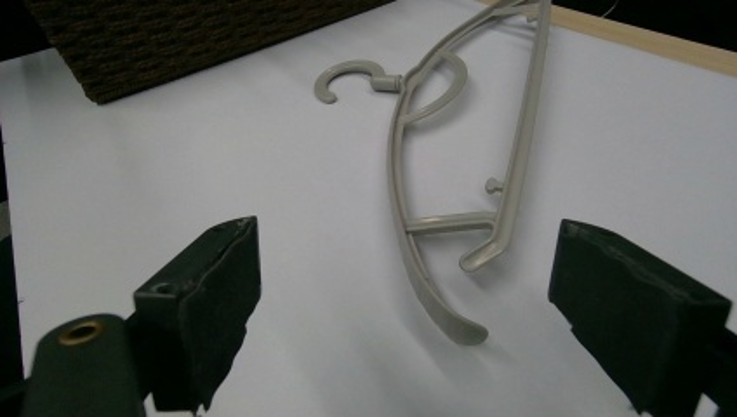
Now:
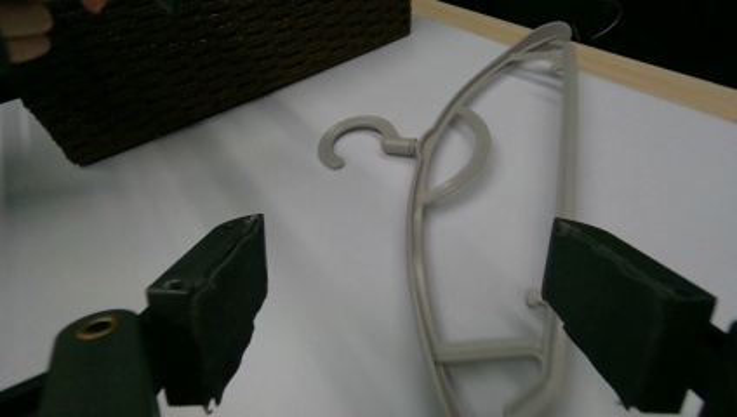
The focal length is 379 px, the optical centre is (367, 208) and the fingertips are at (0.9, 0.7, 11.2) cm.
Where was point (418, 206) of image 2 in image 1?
[399, 126]
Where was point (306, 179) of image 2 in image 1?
[302, 113]
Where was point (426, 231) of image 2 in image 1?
[406, 147]
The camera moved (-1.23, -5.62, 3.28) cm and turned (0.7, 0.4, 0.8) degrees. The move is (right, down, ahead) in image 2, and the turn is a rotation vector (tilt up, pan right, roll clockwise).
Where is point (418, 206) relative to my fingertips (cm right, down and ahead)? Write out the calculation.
Same point in image 1: (399, 126)
Lens distortion: small
Corrected for the turn = (399, 126) rotated by (-0.7, -0.4, -0.8) degrees = (395, 130)
Disparity in y = 130 - 206 = -76 px
Pixels from centre = 130 - 208 = -78 px
Depth = (focal length * move down - pixels from centre * move ahead) / disparity = (379 * (-5.62) - (-78) * 3.28) / (-76) = (-2129.98 - (-255.84)) / (-76) = -1874.14 / (-76) = 24.7 cm
Right of the camera = (x - centre x) * depth / focal length = (418 - 367) * 24.7 / 379 = 3.3 cm
Down from the camera = (y - centre y) * depth / focal length = (206 - 208) * 24.7 / 379 = -0.1 cm
Offset = (right, down, depth) - fingertips = (3.3, -0.1, 24.7) - (0.9, 0.7, 11.2) = (2.4, -0.8, 13.5) cm
Between the fingers? no
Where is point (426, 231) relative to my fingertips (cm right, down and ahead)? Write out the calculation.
Same point in image 1: (406, 147)
Lens distortion: small
Corrected for the turn = (406, 147) rotated by (-0.7, -0.4, -0.8) degrees = (402, 151)
Disparity in y = 151 - 231 = -80 px
Pixels from centre = 151 - 208 = -57 px
Depth = (focal length * move down - pixels from centre * move ahead) / disparity = (379 * (-5.62) - (-57) * 3.28) / (-80) = (-2129.98 - (-186.96)) / (-80) = -1943.02 / (-80) = 24.3 cm
Right of the camera = (x - centre x) * depth / focal length = (426 - 367) * 24.3 / 379 = 3.8 cm
Down from the camera = (y - centre y) * depth / focal length = (231 - 208) * 24.3 / 379 = 1.5 cm
Offset = (right, down, depth) - fingertips = (3.8, 1.5, 24.3) - (0.9, 0.7, 11.2) = (2.9, 0.8, 13.1) cm
Between the fingers? no
